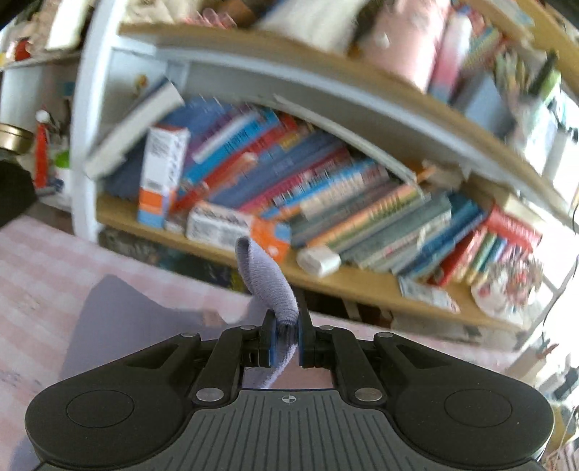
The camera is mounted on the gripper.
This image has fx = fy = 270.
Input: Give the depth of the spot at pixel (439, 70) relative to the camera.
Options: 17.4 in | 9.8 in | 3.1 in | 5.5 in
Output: 9.8 in
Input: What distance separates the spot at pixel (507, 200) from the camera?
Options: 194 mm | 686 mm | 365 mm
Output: 365 mm
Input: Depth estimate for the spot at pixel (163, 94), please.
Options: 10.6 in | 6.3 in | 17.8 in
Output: 10.6 in
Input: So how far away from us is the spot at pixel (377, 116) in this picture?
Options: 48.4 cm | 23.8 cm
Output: 48.4 cm
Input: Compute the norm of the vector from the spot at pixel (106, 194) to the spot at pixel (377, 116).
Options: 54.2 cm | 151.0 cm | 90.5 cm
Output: 54.2 cm
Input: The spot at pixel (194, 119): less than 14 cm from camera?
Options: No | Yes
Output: No
